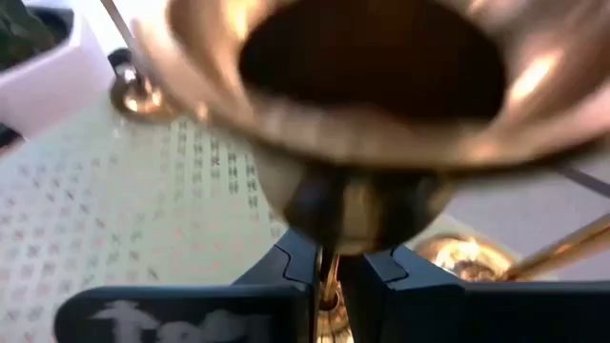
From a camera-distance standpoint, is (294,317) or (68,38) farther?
(68,38)

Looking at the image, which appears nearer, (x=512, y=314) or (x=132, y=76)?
(x=512, y=314)

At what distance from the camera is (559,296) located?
0.111ft

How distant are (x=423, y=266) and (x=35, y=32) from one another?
395mm

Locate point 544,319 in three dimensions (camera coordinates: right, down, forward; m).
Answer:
(0.027, 0.017, 0.035)

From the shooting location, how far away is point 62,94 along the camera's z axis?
30.7 centimetres

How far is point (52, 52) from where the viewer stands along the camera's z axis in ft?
0.934

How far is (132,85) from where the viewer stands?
221mm

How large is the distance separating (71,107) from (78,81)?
1.16 inches

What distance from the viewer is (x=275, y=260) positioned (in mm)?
67

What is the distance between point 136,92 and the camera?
8.62 inches

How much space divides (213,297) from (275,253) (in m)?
0.038

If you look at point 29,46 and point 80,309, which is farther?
point 29,46

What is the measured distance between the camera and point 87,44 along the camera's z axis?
0.309 m

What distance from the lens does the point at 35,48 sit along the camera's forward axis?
11.58 inches

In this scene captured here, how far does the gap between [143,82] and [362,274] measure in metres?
0.214

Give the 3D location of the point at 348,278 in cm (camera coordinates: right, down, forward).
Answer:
(1.2, 3.0, 8.6)
